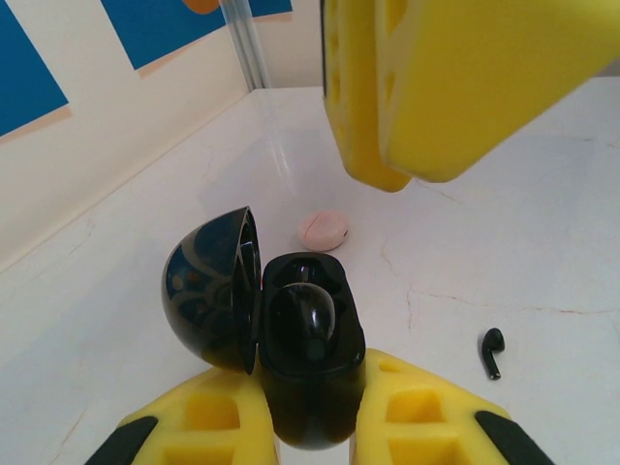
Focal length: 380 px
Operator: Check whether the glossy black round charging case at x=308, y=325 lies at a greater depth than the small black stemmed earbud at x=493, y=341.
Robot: No
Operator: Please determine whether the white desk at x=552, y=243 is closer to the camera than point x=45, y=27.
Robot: Yes
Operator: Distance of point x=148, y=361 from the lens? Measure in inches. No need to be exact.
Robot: 12 in
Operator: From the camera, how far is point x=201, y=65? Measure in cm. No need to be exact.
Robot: 73 cm
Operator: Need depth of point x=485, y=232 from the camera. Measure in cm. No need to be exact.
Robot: 34 cm
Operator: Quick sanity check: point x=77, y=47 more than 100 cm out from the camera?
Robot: No
